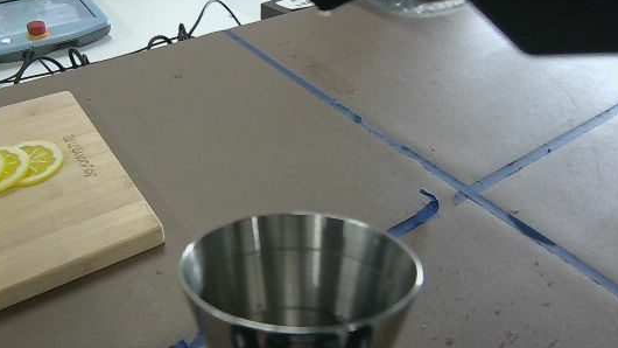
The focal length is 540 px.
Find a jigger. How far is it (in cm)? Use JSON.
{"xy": [300, 298], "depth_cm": 15.0}
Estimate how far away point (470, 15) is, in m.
0.769
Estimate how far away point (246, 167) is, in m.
0.482
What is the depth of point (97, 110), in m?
0.562
